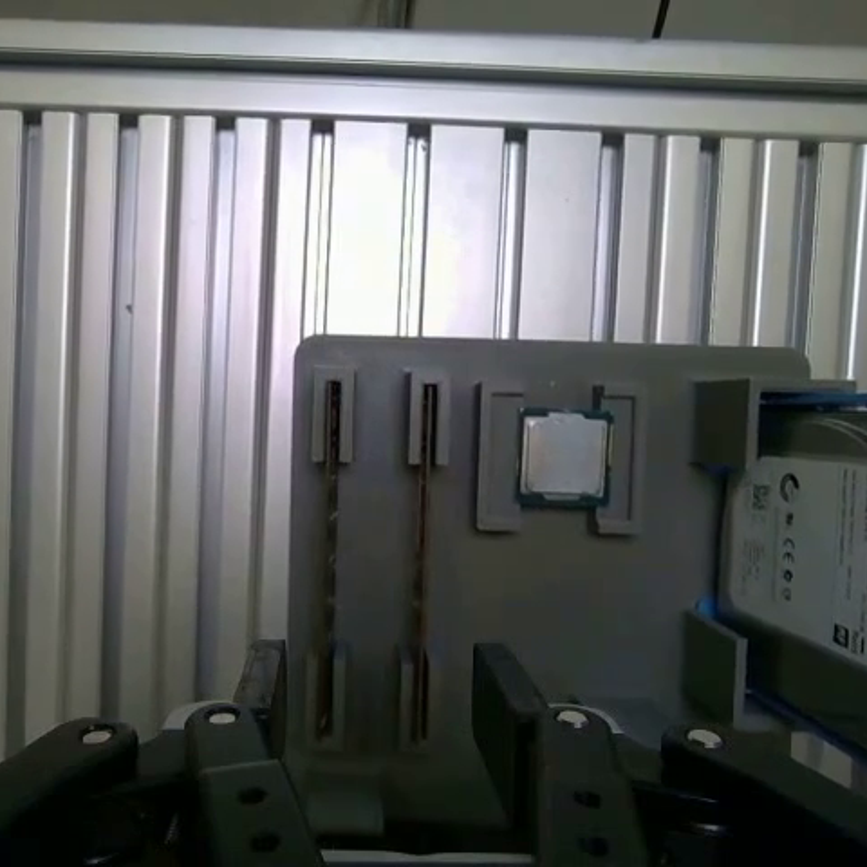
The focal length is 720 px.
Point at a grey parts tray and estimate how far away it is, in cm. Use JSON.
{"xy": [587, 587], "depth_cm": 28.6}
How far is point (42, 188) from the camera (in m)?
0.291
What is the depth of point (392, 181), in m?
0.289
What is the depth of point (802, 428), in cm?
23.4
